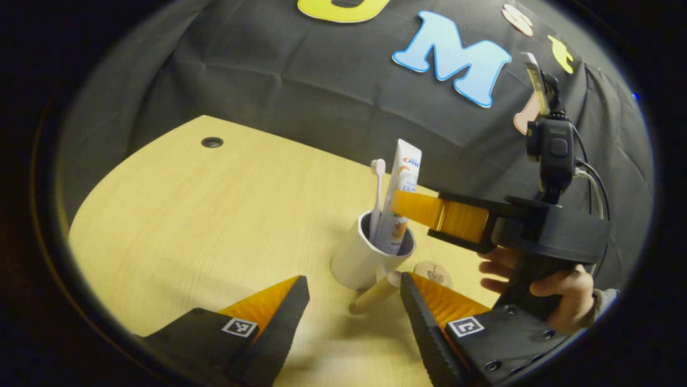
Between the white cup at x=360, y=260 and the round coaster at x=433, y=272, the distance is twenty-one centimetres.
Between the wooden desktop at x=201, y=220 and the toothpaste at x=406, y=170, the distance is thirty centimetres.
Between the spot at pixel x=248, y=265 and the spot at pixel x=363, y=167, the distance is forty-six centimetres.
